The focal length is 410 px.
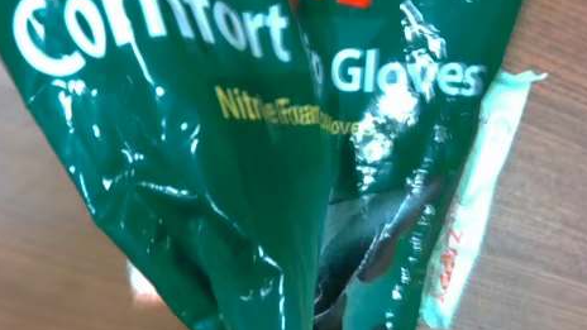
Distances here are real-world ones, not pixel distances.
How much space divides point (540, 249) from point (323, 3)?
164 mm

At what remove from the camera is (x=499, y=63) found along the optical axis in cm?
18.5

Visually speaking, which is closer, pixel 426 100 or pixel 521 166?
pixel 426 100

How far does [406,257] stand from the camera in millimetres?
177

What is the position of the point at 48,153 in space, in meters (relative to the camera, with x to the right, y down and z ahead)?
(-0.100, -0.005, 0.163)

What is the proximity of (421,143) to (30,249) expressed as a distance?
0.17 meters

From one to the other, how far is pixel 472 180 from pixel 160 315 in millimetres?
158

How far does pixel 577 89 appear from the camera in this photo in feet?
0.65

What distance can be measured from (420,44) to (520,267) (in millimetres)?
127

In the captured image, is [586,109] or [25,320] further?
[586,109]

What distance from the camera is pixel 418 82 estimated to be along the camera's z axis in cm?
17.5

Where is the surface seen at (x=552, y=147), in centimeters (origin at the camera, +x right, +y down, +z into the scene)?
(12.4, -0.8, 20.2)

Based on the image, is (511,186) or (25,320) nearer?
(25,320)

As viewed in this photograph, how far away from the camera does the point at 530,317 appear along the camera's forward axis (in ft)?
0.72

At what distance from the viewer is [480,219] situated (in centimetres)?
20.1

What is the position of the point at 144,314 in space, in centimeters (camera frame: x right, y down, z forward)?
(-6.9, 6.9, 18.3)

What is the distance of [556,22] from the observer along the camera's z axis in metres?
0.19

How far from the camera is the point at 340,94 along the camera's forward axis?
0.17m

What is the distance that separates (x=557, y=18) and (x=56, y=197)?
233mm

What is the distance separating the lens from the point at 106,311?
18.0cm

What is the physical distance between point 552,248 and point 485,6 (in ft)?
0.41
